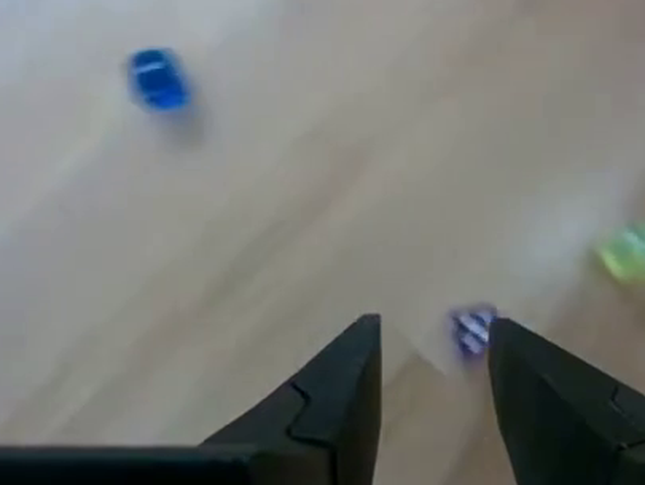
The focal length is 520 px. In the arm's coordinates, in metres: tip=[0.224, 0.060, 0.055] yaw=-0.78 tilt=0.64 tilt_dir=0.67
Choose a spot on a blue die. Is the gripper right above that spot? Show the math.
Blue die: at (156, 80)
Spot straight below the gripper: (404, 367)
Offset right in the picture ≈ -0.082 m
Offset up in the picture ≈ 0.092 m
Picture right, in the arm's axes = (cos(yaw), sin(yaw)) = (cos(-0.78), sin(-0.78)) = (0.711, -0.703)
Picture up, in the arm's axes = (-sin(yaw), cos(yaw)) = (0.703, 0.711)
Move = offset right · picture right + offset up · picture up = -0.082 · (0.711, -0.703) + 0.092 · (0.703, 0.711) = (0.006, 0.123) m
New position = tip + move = (0.224, 0.060) + (0.006, 0.123) = (0.230, 0.183) m
Distance to move = √(0.006² + 0.123²) = 0.123 m
Lined up (within 0.02 m)? 0.123 ≥ 0.02, so no
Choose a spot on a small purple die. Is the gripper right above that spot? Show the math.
Small purple die: at (473, 331)
Spot straight below the gripper: (404, 367)
Offset right in the picture ≈ 0.023 m
Offset up in the picture ≈ 0.011 m
Picture right, in the arm's axes = (cos(yaw), sin(yaw)) = (cos(-0.78), sin(-0.78)) = (0.711, -0.703)
Picture up, in the arm's axes = (-sin(yaw), cos(yaw)) = (0.703, 0.711)
Move = offset right · picture right + offset up · picture up = 0.023 · (0.711, -0.703) + 0.011 · (0.703, 0.711) = (0.024, -0.008) m
New position = tip + move = (0.224, 0.060) + (0.024, -0.008) = (0.248, 0.052) m
Distance to move = √(0.024² + (-0.008)²) = 0.025 m
Lined up (within 0.02 m)? 0.025 ≥ 0.02, so no
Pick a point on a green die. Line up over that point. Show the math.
Green die: at (633, 252)
Spot straight below the gripper: (404, 367)
Offset right in the picture ≈ 0.077 m
Offset up in the picture ≈ 0.036 m
Picture right, in the arm's axes = (cos(yaw), sin(yaw)) = (cos(-0.78), sin(-0.78)) = (0.711, -0.703)
Picture up, in the arm's axes = (-sin(yaw), cos(yaw)) = (0.703, 0.711)
Move = offset right · picture right + offset up · picture up = 0.077 · (0.711, -0.703) + 0.036 · (0.703, 0.711) = (0.080, -0.029) m
New position = tip + move = (0.224, 0.060) + (0.080, -0.029) = (0.304, 0.031) m
Distance to move = √(0.080² + (-0.029)²) = 0.085 m
Lined up before moving (within 0.02 m)? 0.085 ≥ 0.02, so no
